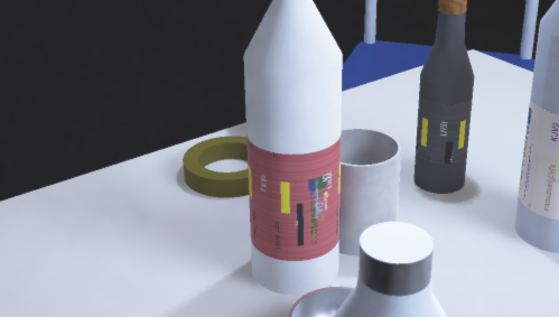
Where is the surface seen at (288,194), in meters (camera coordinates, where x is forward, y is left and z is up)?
(0.760, -0.008, -0.033)

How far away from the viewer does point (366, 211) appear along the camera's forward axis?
844mm

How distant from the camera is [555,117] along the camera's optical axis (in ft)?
2.638

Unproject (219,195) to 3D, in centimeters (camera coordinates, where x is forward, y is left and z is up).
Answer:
(97.5, 7.1, -4.3)

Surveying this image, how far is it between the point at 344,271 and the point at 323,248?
0.198 feet

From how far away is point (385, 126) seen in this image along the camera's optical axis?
3.722ft

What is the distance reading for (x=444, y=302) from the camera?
0.800 m

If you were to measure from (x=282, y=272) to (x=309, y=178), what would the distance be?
0.349ft

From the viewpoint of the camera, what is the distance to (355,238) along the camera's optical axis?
0.859 metres

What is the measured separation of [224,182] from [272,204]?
0.204 meters

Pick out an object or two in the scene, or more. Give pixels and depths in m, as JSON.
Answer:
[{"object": "bottle", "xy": [445, 102], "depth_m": 0.920}]

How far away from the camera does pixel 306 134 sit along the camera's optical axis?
2.402 ft

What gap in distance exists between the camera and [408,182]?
39.40 inches

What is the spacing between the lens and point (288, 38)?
2.306ft
